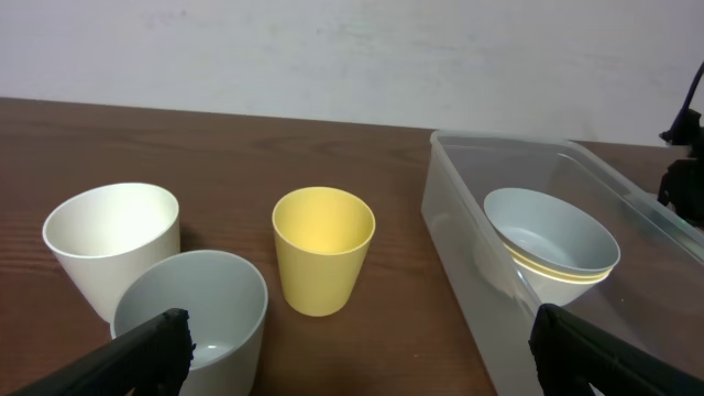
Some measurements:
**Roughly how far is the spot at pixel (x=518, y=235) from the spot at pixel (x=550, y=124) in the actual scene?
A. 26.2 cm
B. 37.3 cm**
B

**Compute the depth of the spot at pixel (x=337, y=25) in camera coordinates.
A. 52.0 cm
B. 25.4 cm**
A

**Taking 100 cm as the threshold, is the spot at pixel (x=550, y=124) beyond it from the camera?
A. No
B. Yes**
A

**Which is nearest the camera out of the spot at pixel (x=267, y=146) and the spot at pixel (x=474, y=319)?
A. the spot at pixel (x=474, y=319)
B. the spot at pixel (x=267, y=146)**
A

